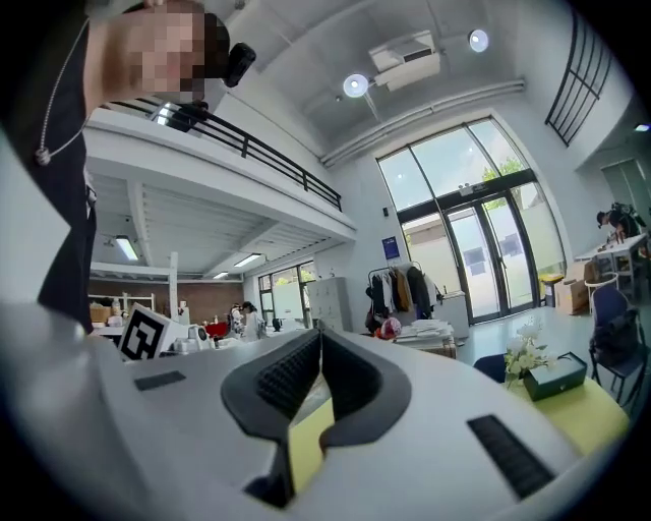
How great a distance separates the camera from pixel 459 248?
8.345 ft

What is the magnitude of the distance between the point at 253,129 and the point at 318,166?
196.8 cm

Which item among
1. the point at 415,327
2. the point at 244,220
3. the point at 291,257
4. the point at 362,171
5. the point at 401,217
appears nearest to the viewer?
the point at 415,327

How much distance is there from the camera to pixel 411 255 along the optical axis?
3136 mm

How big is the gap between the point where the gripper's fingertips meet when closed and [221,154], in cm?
190.7

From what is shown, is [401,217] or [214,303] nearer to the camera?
[401,217]

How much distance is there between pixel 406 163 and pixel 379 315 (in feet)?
12.09

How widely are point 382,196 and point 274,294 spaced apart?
4.94 meters

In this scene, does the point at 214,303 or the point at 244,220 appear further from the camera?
the point at 214,303

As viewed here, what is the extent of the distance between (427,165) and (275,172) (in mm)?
3471

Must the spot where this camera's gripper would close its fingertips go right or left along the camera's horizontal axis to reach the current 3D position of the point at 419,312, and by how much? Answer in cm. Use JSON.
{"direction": "right", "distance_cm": 170.6}

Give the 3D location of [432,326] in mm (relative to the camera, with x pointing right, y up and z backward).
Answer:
(1502, -980, -1741)

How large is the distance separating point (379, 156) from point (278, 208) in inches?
136.23

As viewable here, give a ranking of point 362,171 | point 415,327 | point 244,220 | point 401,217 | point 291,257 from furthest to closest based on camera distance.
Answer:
1. point 291,257
2. point 362,171
3. point 401,217
4. point 244,220
5. point 415,327

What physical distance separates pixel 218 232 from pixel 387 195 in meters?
3.67

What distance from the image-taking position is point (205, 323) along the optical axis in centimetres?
456.5

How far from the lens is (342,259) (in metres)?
3.81

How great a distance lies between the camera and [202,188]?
1.18m

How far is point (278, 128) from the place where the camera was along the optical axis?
2842 millimetres

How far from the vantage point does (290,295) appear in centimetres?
513.4

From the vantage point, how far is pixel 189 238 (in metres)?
2.45

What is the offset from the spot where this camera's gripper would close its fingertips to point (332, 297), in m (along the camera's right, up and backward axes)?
(0.193, -0.910, -3.282)

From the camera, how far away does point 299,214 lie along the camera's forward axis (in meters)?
2.17

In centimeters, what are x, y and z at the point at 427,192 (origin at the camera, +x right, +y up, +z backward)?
(236.8, 142.2, -296.4)

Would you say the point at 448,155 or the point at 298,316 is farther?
the point at 298,316

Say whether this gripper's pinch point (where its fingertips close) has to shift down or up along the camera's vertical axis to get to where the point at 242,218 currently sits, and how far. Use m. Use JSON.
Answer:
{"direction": "up", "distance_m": 0.659}

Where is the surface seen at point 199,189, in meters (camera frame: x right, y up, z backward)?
(-1.201, 0.634, -1.178)
